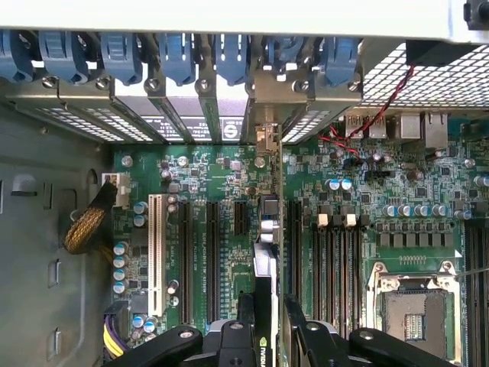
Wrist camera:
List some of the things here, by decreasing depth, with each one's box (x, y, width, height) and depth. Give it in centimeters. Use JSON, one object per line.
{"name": "cylindrical capacitor", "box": [474, 176, 15, 11], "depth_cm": 24.1}
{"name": "cylindrical capacitor", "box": [454, 210, 17, 10], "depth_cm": 23.8}
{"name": "cylindrical capacitor", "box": [432, 204, 15, 12], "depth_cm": 23.6}
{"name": "cylindrical capacitor", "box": [414, 205, 14, 12], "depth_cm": 23.5}
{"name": "cylindrical capacitor", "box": [382, 205, 13, 12], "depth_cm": 23.5}
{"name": "cylindrical capacitor", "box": [397, 205, 14, 12], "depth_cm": 23.4}
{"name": "cylindrical capacitor", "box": [325, 179, 15, 12], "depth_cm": 23.0}
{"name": "black ram slot", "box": [206, 202, 14, 121], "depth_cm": 22.8}
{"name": "black ram slot", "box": [179, 202, 14, 121], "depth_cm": 22.5}
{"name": "cylindrical capacitor", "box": [167, 280, 12, 14], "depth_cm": 22.3}
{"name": "cylindrical capacitor", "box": [133, 202, 15, 13], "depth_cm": 22.2}
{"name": "cylindrical capacitor", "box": [113, 241, 15, 14], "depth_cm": 22.0}
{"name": "cylindrical capacitor", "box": [113, 255, 16, 13], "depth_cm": 21.9}
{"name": "white pci slot", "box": [148, 194, 19, 123], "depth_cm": 21.6}
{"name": "blue plastic clip", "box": [320, 37, 39, 50], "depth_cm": 10.9}
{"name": "blue plastic clip", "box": [215, 34, 34, 52], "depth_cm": 10.6}
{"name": "blue plastic clip", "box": [158, 33, 38, 53], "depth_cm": 10.5}
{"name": "blue plastic clip", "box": [101, 32, 42, 54], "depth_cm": 10.5}
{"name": "blue plastic clip", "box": [39, 31, 50, 53], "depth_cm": 10.3}

